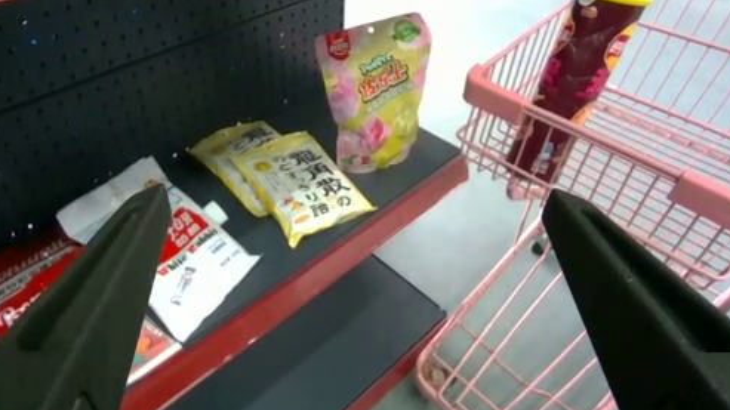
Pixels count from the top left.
Could you work out the distance between the shelf seen at (73, 85) and the surface at (191, 107)? -> 17.1 centimeters
What's the z-distance of the surface at (138, 73) from the camera? -> 61.3 centimeters
Can you estimate how far the surface at (404, 290) is from the surface at (558, 358)? -> 34.4 centimeters
What's the camera depth reading for the shelf seen at (73, 85)? -> 56.0 centimeters
At what distance from the camera does the surface at (404, 290) appear? -> 100.6 centimeters
Tell me how far into the scene the surface at (52, 34) sits, measured from the camera. -> 51.7 centimeters
